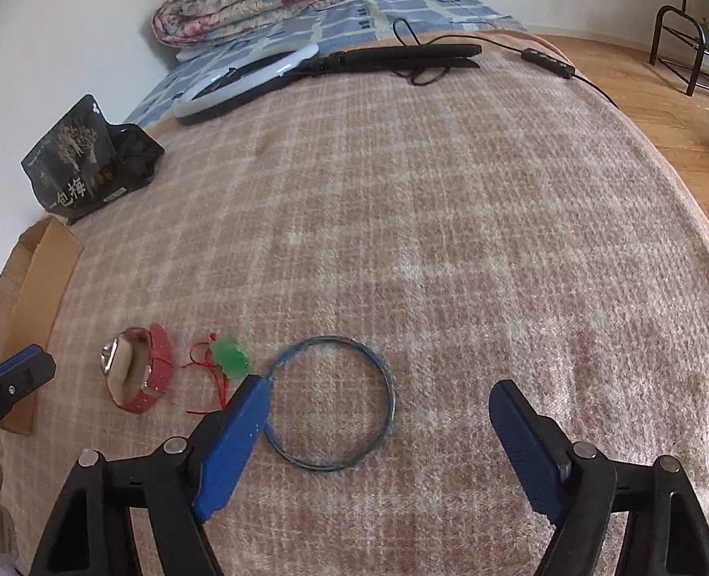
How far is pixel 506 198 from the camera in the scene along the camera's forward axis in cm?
19.2

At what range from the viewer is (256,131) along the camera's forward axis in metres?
0.323

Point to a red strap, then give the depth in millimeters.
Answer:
(137, 370), 199 millimeters

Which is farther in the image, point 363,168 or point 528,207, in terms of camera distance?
point 363,168

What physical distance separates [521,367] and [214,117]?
457 millimetres

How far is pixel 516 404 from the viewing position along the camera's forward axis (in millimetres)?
84

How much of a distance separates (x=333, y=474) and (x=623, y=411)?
145mm

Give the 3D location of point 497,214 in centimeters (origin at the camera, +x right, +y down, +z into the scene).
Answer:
(8.7, -4.6, 18.8)

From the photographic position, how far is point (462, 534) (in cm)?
11.0

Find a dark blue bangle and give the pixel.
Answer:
[332,403]

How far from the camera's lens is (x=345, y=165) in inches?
9.77

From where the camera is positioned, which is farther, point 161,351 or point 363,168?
point 363,168

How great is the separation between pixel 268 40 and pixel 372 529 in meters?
0.920

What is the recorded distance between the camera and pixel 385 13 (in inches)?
22.50

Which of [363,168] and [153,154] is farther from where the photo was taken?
[153,154]

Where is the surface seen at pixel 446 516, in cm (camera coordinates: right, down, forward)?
(3.9, 10.0, 11.7)

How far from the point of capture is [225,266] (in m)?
0.225

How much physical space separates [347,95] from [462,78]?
125mm

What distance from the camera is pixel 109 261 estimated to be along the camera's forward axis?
0.281 meters
